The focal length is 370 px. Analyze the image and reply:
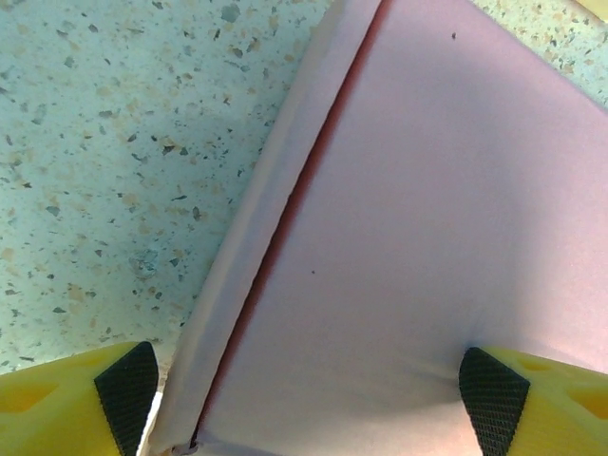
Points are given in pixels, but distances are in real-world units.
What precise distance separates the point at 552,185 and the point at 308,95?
0.209 feet

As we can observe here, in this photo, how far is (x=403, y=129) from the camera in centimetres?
7.3

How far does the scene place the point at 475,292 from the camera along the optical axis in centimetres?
8.7

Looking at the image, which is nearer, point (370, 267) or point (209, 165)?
point (370, 267)

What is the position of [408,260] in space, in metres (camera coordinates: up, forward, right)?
(-0.007, 0.080, 0.023)

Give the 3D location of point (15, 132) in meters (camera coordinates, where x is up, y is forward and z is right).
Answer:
(0.023, 0.088, -0.069)

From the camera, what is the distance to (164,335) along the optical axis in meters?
0.11

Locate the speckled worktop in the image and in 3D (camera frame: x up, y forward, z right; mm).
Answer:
[95,142], at (22, 93, -53)

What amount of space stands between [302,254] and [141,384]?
5.0 centimetres

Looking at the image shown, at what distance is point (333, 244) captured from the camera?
74 millimetres

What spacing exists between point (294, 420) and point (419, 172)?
2.36 inches

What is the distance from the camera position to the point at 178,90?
9.7 cm

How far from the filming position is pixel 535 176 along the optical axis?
86mm

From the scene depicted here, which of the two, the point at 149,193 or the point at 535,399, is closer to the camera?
the point at 535,399

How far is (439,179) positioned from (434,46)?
0.086 ft

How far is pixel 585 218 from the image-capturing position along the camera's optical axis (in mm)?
94

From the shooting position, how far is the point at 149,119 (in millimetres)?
96
